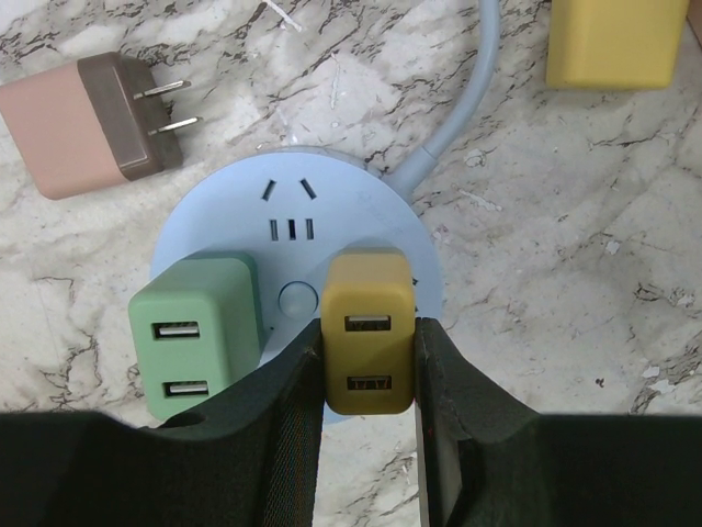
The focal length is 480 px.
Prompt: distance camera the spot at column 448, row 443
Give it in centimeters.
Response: 6.4 cm

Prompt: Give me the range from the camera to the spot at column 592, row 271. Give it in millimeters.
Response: 201 mm

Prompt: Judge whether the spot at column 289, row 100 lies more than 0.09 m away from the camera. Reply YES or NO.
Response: YES

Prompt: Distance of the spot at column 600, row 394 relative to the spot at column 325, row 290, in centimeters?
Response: 16.3 cm

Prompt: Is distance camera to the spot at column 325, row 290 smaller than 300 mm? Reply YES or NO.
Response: YES

